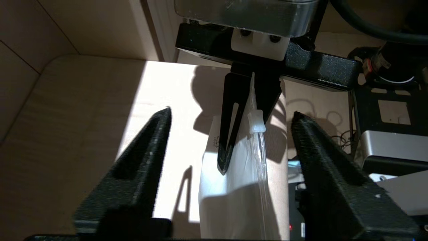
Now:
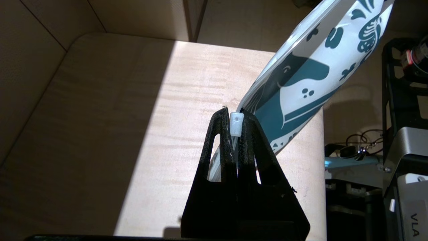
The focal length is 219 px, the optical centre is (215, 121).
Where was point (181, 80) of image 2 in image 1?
[152, 98]
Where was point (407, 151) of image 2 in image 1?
[370, 153]
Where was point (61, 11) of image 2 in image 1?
[33, 37]
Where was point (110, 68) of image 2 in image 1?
[84, 89]
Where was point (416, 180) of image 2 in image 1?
[378, 179]
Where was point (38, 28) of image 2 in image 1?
[9, 55]
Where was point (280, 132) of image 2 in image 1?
hidden
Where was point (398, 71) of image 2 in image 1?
[361, 78]
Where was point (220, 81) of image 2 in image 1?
[189, 99]
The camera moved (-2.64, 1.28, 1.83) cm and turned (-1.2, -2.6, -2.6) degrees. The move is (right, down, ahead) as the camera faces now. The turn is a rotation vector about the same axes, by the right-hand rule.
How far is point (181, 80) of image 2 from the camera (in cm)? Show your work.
In image 1: (152, 98)
Lens distortion: small
Without the rotation = (152, 98) rotated by (1.2, 2.6, 2.6) degrees = (164, 91)
Disparity in x = 164 - 181 = -17 px
Pixels from centre = 164 - 215 = -51 px
Depth = (focal length * move right - pixels from centre * move ahead) / disparity = (219 * (-2.64) - (-51) * 1.83) / (-17) = (-578.16 - (-93.33)) / (-17) = -484.83 / (-17) = 28.5 cm
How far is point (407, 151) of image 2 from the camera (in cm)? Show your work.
In image 1: (370, 153)
Lens distortion: small
Without the rotation = (370, 153) rotated by (1.2, 2.6, 2.6) degrees = (383, 157)
Disparity in x = 383 - 407 = -24 px
Pixels from centre = 383 - 215 = 168 px
Depth = (focal length * move right - pixels from centre * move ahead) / disparity = (219 * (-2.64) - 168 * 1.83) / (-24) = (-578.16 - 307.44) / (-24) = -885.6 / (-24) = 36.9 cm
